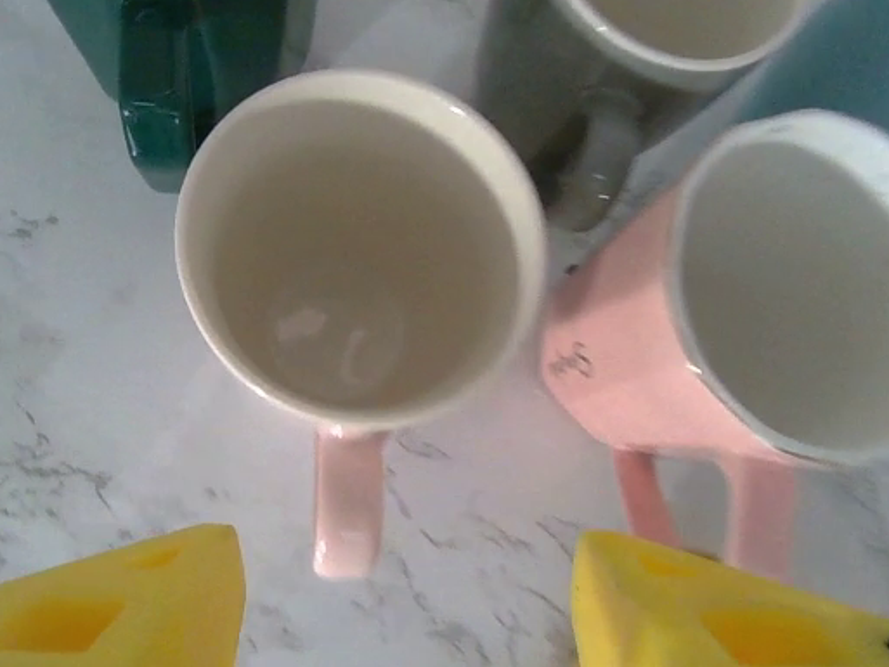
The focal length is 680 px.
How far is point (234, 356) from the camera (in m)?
0.138
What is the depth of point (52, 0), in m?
0.171
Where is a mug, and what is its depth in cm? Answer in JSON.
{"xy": [765, 324], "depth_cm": 17.8}
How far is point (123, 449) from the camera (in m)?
0.227
